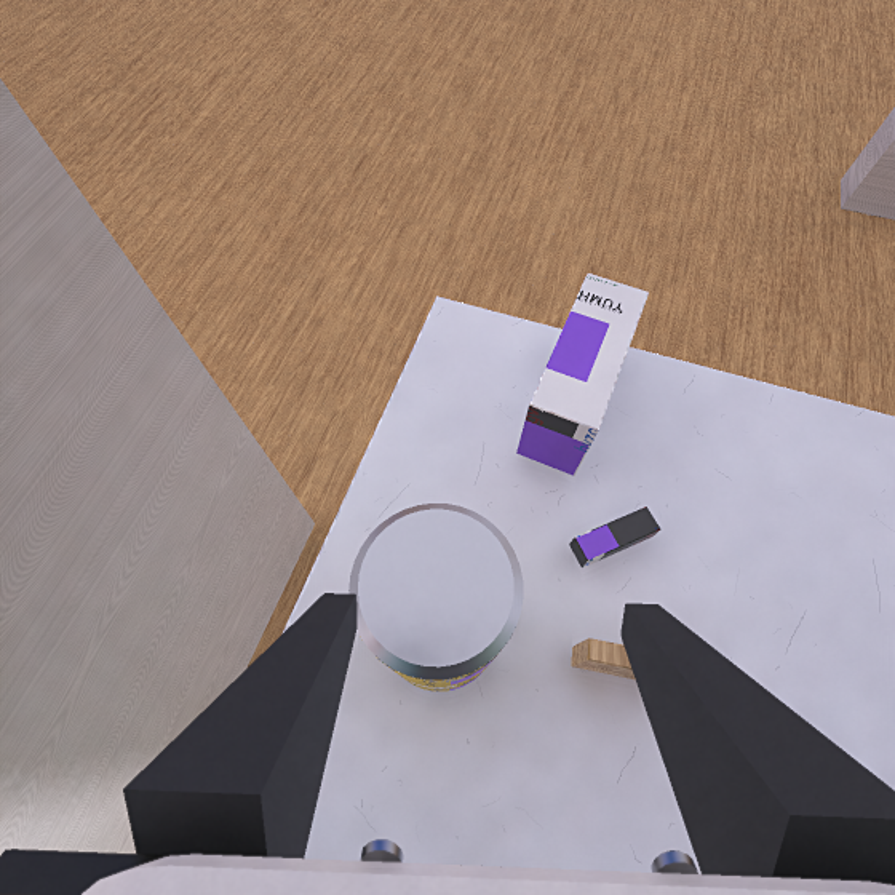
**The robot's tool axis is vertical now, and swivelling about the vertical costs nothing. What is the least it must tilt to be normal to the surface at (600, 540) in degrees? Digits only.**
0

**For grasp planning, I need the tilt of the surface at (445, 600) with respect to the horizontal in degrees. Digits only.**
0

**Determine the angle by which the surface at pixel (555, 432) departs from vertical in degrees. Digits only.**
0

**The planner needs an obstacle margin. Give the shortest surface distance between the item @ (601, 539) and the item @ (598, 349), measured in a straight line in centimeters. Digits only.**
3.9

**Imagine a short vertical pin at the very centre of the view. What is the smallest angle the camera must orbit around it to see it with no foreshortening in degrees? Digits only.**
63

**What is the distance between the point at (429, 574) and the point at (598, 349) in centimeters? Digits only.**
18.6

